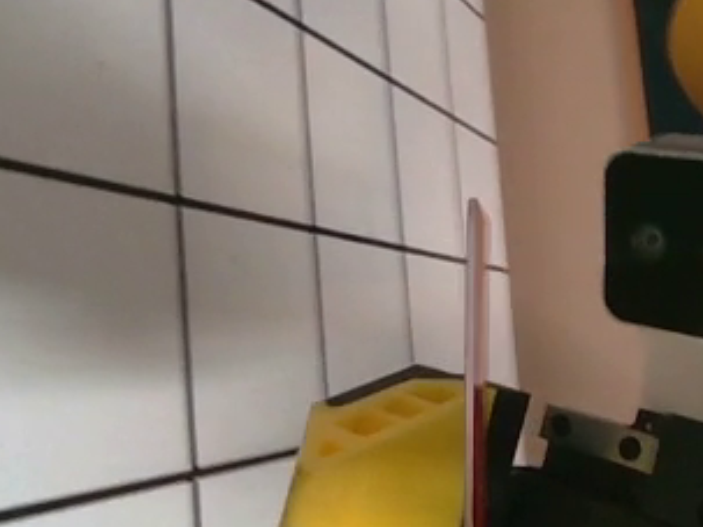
### How far does the camera sit from point column 135, row 330 in centimeters? Answer in a sentence.
I'd estimate 31.7 centimetres.

### Camera distance of point column 93, row 52 in centimeters? Tell me briefly.
31.7 centimetres, roughly.

### Please verify whether the lens is less than 40 centimetres from point column 390, row 509. Answer yes or no.
yes

### Taking depth into account, what's the distance between point column 574, row 391 and point column 186, row 10 in centimeters? Tell me briefly.
roughly 45.3 centimetres

### Find out if point column 186, row 10 is farther than 30 centimetres from the camera
Answer yes or no.
yes

